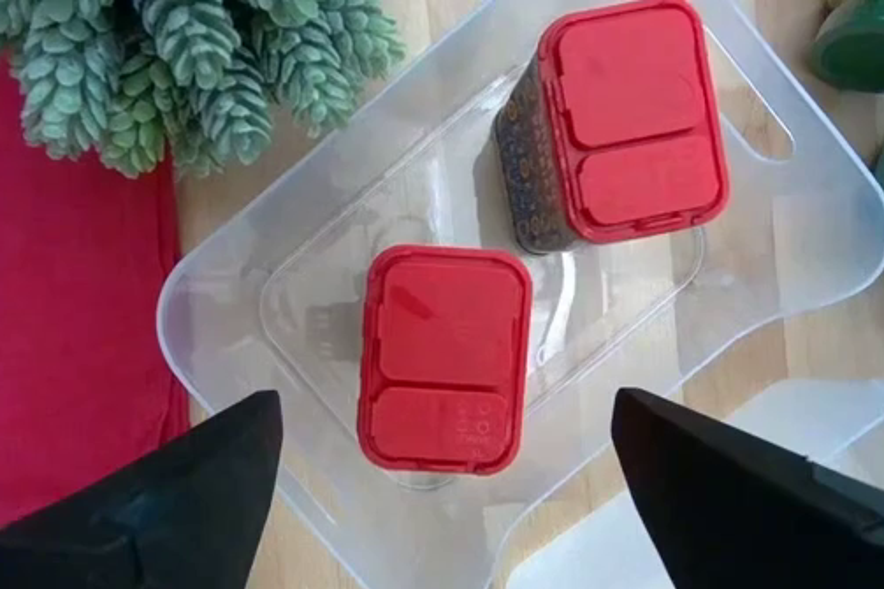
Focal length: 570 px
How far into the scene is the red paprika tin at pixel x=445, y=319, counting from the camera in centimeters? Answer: about 16.5 cm
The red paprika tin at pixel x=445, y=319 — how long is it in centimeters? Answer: about 6.7 cm
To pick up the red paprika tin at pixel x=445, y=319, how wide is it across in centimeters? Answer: about 4.8 cm
